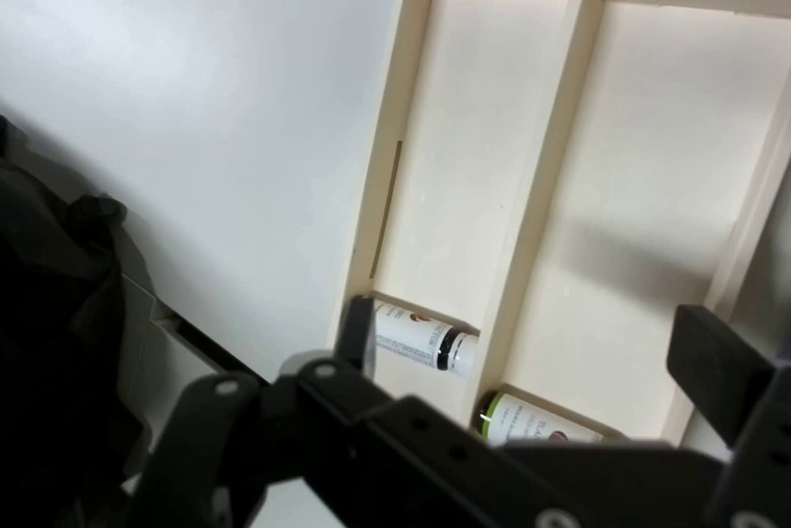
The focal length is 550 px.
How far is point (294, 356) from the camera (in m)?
0.331
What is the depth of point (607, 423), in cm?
26.9
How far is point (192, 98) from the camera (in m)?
0.379
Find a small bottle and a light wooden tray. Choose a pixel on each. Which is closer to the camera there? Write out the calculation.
Small bottle: at (421, 338), depth ≈ 28.7 cm
Light wooden tray: at (591, 112), depth ≈ 25.9 cm
Comparison: 25.9 < 28.7
Closer: light wooden tray
